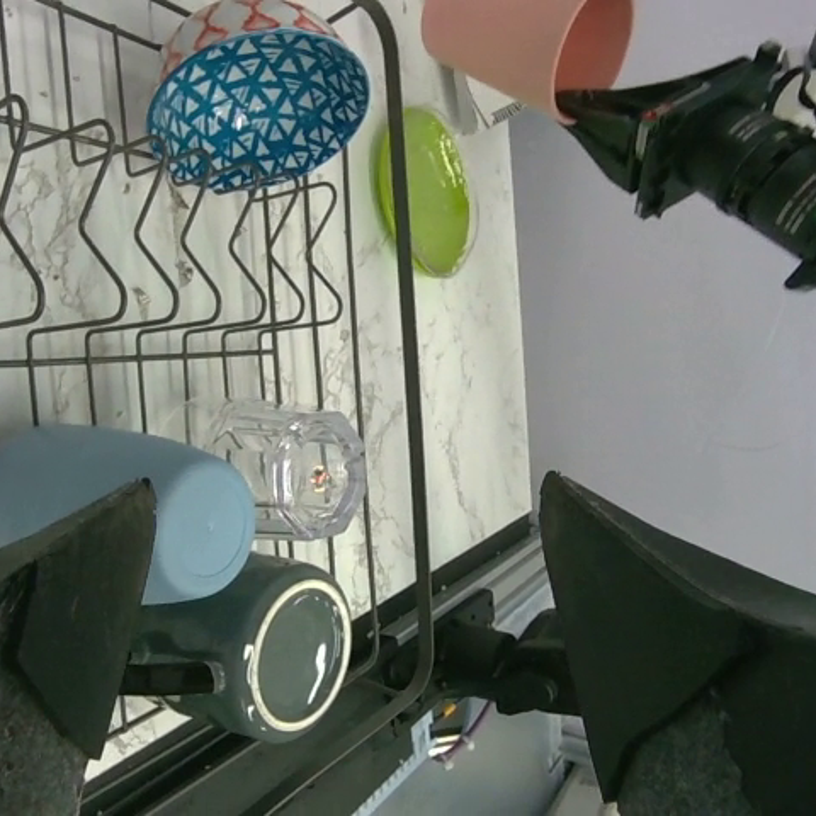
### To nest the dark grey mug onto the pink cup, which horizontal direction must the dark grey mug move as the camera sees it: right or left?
right

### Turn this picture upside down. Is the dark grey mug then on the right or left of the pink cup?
right

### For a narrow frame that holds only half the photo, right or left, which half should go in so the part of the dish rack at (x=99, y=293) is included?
left

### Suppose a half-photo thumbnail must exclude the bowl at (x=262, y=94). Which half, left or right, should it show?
right

